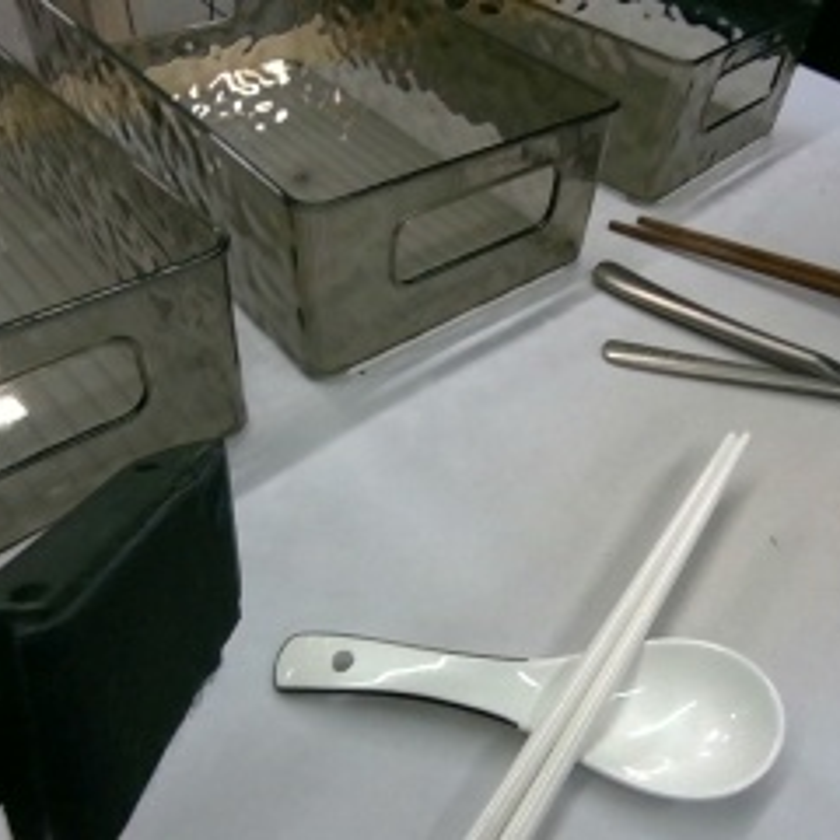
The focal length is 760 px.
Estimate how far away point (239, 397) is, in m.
0.26
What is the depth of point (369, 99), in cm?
44.5
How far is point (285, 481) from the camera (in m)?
0.26
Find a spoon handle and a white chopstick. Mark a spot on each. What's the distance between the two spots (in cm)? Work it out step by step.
Spoon handle: pixel (323, 663), depth ≈ 21.0 cm
White chopstick: pixel (526, 796), depth ≈ 19.5 cm
Gap across the image ≈ 6.3 cm
Depth gap = 21.0 - 19.5 = 1.5 cm
Total distance = √(gap across the image² + depth gap²) = √(6.3² + 1.5²) = 6.5 cm
